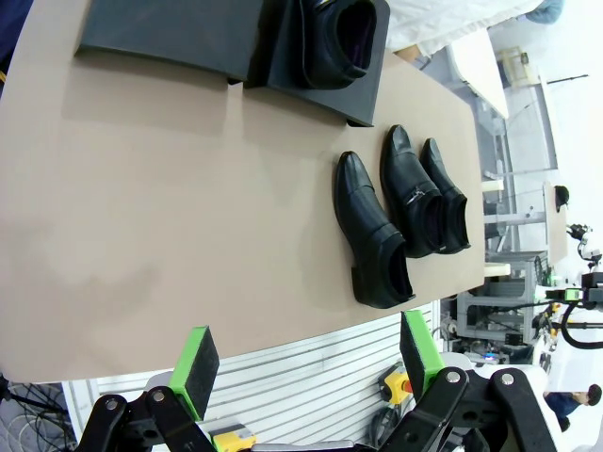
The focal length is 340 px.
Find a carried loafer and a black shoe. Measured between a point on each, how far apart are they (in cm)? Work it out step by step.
Carried loafer: at (455, 201), depth ≈ 69.1 cm
Black shoe: at (380, 277), depth ≈ 52.9 cm
Gap in the image plane ≈ 24.9 cm
Depth gap = 69.1 − 52.9 = 16.2 cm
Total distance = √(gap in the image plane² + depth gap²) = √(24.9² + 16.2²) = 29.7 cm
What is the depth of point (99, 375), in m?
0.33
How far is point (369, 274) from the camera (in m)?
0.55
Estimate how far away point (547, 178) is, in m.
3.28
